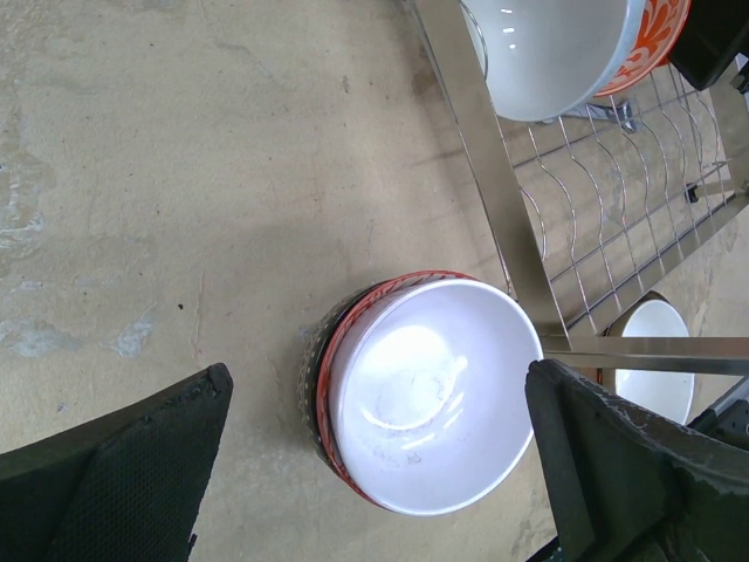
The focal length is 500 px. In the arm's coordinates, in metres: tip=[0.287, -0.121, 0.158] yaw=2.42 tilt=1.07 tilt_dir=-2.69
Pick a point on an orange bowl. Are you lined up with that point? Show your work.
Orange bowl: pixel (648, 61)
Spot straight below the gripper: (237, 357)
Offset right in the image ≈ 0.220 m
Offset up in the image ≈ 0.189 m
Image right, in the arm's axes = (cos(yaw), sin(yaw)) = (cos(2.42), sin(2.42)) = (-0.751, 0.661)
Image up, in the arm's axes = (-sin(yaw), cos(yaw)) = (-0.661, -0.751)
Move = offset right × image right + offset up × image up = 0.220 × (-0.751, 0.661) + 0.189 × (-0.661, -0.751) = (-0.290, 0.003) m
Target = tip + move = (0.287, -0.121) + (-0.290, 0.003) = (-0.003, -0.118) m
Length of the move = √((-0.290)² + 0.003²) = 0.290 m
Lined up (within 0.02 m)? 0.290 ≥ 0.02, so no
